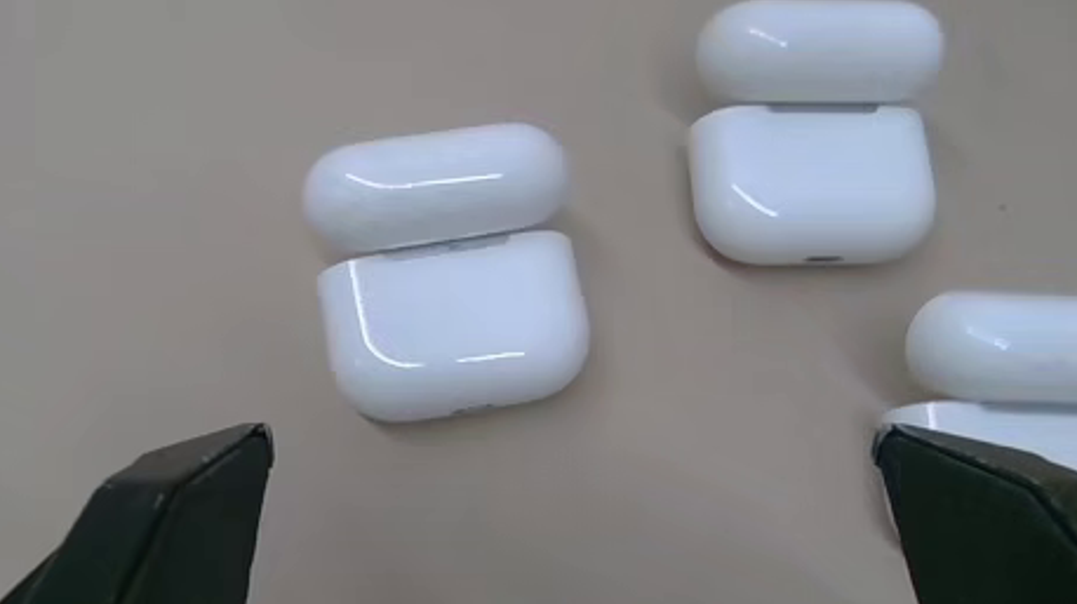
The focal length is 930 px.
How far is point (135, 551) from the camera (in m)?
0.067
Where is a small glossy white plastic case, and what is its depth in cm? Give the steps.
Location: (457, 316)
Opposite edges: (428, 135), (468, 409)
Size in the image = √((468 − 428)² + (409 − 135)²) = 277 px
True size ≈ 5.0 cm
Depth = focal length × true size / size in the image = 930 × 5.0 / 277 = 16.8 cm
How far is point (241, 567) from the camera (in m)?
0.091
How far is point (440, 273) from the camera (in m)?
0.167
